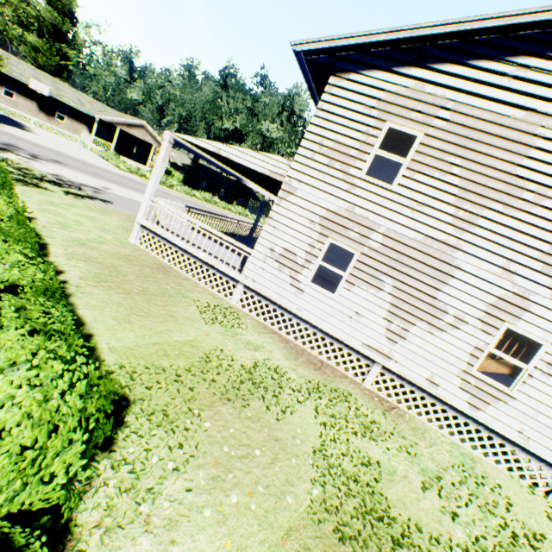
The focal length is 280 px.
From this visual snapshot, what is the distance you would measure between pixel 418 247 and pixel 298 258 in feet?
11.2

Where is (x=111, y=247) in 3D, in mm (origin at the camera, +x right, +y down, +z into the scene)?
(-5753, -1012, 9664)

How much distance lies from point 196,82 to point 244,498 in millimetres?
88735

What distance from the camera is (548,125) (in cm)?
650

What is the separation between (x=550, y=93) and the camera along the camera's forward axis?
645cm

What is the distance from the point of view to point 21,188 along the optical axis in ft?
36.8

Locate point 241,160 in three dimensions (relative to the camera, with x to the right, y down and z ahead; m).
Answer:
(-1.13, -3.83, 9.19)

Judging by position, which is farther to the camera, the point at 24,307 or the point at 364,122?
the point at 364,122

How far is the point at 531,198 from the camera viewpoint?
21.9 ft

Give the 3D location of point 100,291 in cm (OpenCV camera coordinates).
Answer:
(-430, 37, 676)

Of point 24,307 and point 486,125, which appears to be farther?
point 486,125

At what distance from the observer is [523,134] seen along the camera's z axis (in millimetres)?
6656

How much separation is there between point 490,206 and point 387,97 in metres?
3.98

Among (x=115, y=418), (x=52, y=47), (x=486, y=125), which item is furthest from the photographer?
(x=52, y=47)

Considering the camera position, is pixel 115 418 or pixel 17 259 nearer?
pixel 17 259

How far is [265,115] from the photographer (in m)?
44.4

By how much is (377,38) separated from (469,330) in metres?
7.99

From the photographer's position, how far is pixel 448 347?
7.48 metres

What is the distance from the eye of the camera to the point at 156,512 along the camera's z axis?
3090 mm

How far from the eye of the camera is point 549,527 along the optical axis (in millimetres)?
5941

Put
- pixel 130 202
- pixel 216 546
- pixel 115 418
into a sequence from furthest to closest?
pixel 130 202
pixel 115 418
pixel 216 546

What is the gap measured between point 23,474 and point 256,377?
190 inches

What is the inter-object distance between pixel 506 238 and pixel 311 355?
6035 mm
